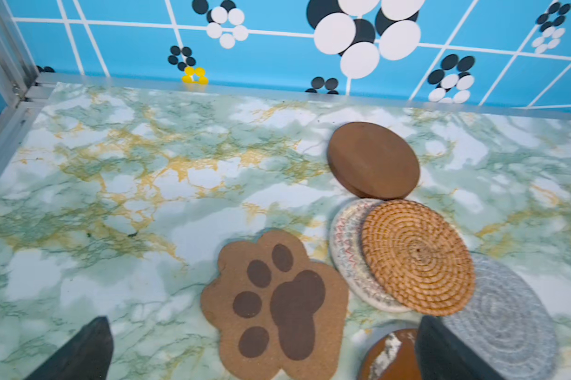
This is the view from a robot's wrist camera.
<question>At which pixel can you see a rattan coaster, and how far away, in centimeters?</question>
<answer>[416, 254], 29.9 cm</answer>
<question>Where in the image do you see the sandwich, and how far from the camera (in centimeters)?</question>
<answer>Not found.</answer>
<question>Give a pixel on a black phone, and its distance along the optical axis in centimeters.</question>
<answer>Black phone not found.</answer>
